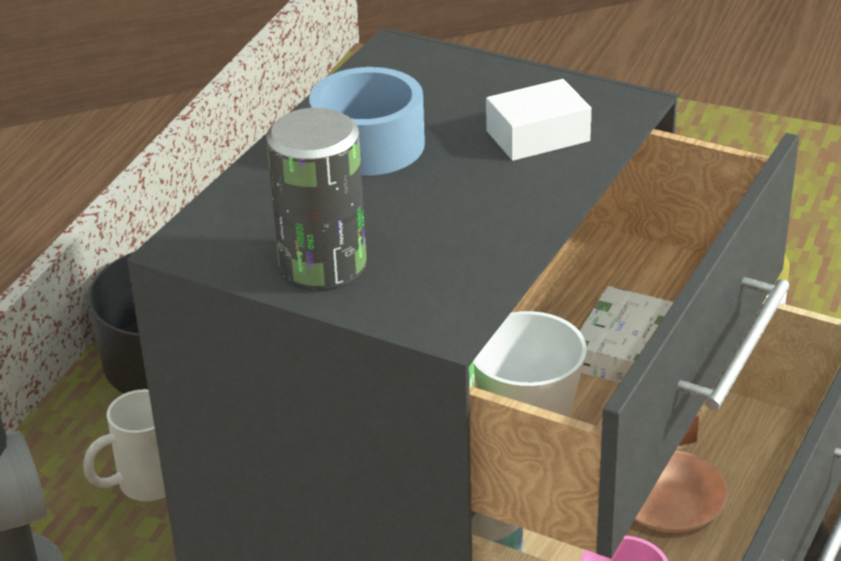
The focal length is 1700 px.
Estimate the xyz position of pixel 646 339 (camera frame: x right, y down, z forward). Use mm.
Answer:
(185, 48, 1389)

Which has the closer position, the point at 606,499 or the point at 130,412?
the point at 606,499

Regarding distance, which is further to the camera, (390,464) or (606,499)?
(390,464)

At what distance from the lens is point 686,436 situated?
1539 millimetres

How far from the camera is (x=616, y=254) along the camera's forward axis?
1.53 m

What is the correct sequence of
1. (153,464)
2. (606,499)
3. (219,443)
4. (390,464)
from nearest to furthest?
1. (606,499)
2. (390,464)
3. (219,443)
4. (153,464)

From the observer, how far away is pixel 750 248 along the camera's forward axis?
4.500 ft

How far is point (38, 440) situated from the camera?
1813 millimetres

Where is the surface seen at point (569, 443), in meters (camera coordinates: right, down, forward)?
(0.105, 0.114, 1.189)

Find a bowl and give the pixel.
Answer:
(685, 495)

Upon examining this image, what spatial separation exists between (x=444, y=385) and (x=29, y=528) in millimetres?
565

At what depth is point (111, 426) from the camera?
168.9 cm

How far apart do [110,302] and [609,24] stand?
2547mm

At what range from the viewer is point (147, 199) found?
2001 millimetres

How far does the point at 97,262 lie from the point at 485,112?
2.100ft

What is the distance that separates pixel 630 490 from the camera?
1.23 meters

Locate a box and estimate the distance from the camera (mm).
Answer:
(538, 119), 1380 mm

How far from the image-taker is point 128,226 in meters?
1.97

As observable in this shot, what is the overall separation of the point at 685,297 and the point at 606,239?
0.31 meters
